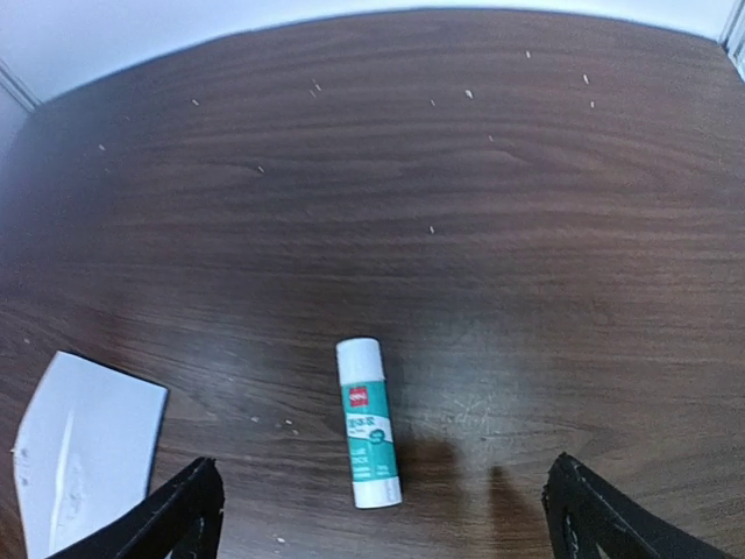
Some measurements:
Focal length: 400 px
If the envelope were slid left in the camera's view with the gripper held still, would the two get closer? No.
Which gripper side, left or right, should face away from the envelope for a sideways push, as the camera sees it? Right.
